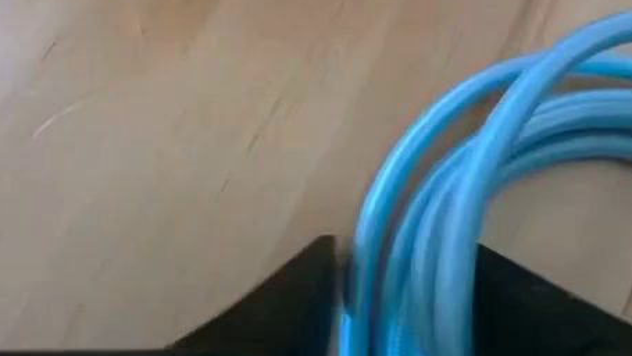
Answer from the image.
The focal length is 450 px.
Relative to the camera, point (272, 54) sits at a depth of 12.1 centimetres.
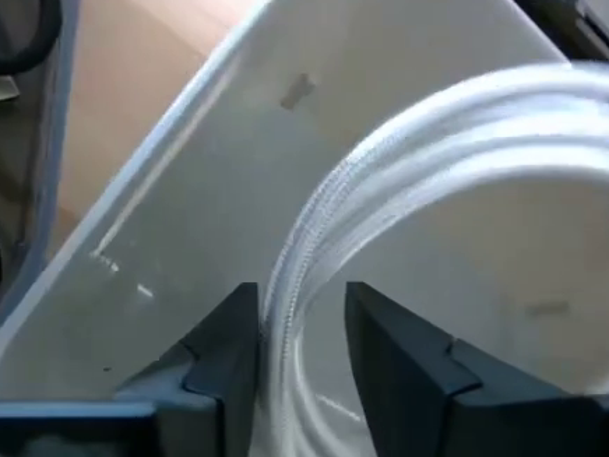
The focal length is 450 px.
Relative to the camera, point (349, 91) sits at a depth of 18.8 centimetres.
